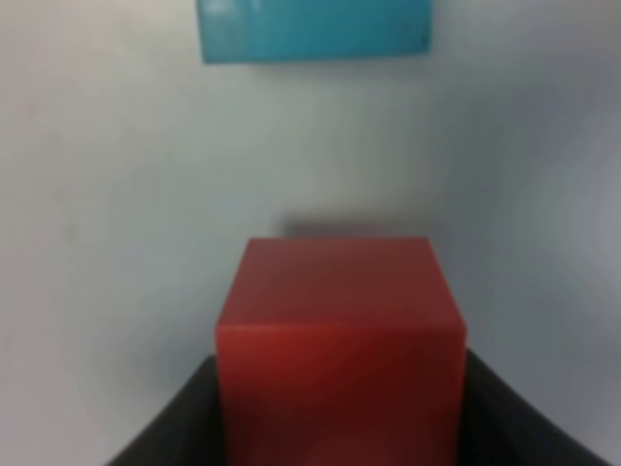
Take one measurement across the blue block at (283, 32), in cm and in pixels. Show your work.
True size ≈ 4.2 cm
Edges: (199, 32), (431, 32)
Apparent size = 431 − 199 = 232 px
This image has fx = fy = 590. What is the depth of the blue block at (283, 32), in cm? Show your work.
Depth = focal length × true size / apparent size = 590 × 4.2 / 232 = 10.7 cm
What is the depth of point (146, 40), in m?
0.143
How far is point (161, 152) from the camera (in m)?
0.152
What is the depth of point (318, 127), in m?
0.153
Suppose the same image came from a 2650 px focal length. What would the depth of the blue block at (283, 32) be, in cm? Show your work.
Depth = focal length × true size / apparent size = 2650 × 4.2 / 232 = 48.0 cm
